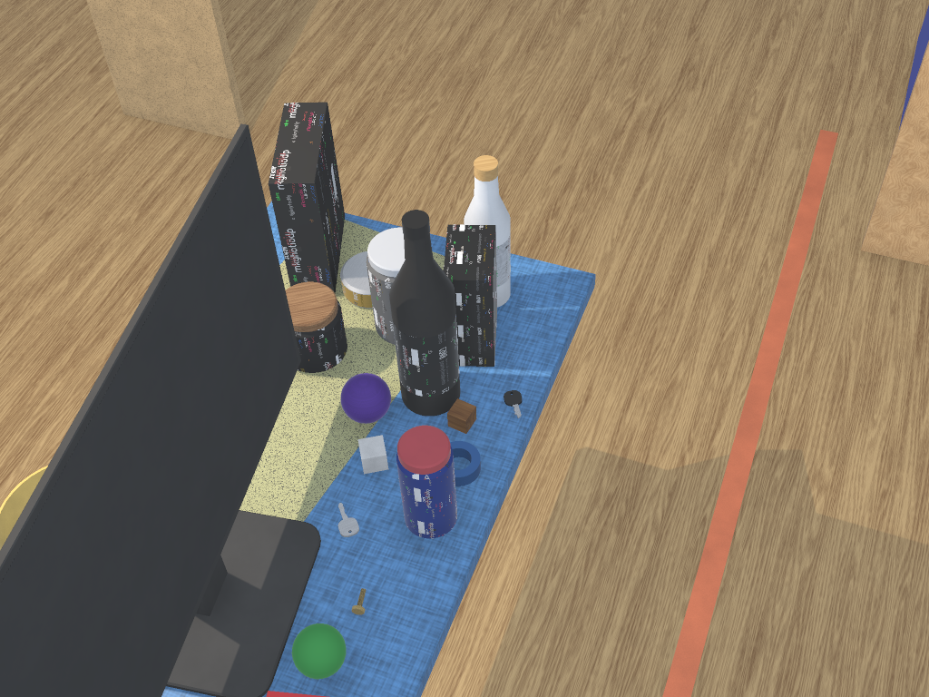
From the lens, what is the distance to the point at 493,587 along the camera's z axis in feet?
7.51

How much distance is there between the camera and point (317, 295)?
1.41m

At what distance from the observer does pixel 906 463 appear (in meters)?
2.46

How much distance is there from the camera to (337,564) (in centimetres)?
126.2

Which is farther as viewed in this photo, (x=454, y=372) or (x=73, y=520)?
(x=454, y=372)

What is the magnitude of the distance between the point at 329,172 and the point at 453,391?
359mm

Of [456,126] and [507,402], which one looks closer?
[507,402]

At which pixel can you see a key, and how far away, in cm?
(347, 524), 129.3 cm

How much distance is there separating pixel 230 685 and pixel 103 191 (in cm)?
228.3

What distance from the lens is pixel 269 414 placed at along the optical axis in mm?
1281

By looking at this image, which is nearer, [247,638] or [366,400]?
[247,638]

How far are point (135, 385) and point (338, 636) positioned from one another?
37.9 cm

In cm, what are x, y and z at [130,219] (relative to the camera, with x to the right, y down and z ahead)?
(-92.8, -35.9, 306.8)

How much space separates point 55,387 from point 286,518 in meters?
1.59

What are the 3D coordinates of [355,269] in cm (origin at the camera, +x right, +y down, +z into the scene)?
(-15.1, -10.9, 152.2)

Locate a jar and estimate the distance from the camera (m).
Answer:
[317,326], 1.382 m

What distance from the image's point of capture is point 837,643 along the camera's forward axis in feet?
7.16

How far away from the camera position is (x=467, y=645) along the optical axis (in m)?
2.21

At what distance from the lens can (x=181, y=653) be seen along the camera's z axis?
1.19 meters
